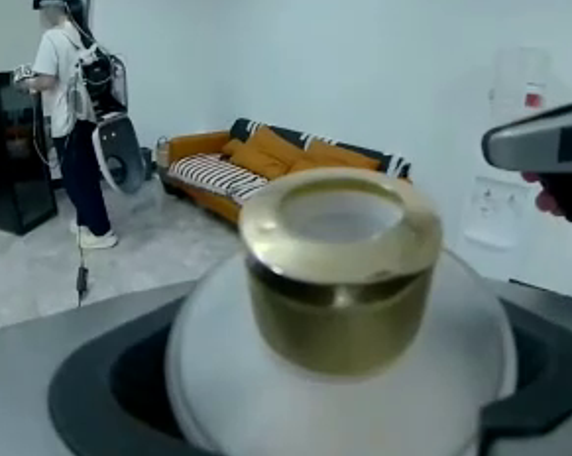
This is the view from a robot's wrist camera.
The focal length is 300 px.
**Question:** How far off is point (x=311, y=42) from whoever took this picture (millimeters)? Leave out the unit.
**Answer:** 1875

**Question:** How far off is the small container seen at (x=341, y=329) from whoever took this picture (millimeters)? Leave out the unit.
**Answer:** 67

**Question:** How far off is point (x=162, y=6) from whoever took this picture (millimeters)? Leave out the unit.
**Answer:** 2434

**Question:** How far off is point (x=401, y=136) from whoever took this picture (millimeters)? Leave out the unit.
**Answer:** 1709

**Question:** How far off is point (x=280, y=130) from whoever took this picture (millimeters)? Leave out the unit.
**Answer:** 2326

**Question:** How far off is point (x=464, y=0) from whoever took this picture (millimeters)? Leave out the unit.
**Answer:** 1110

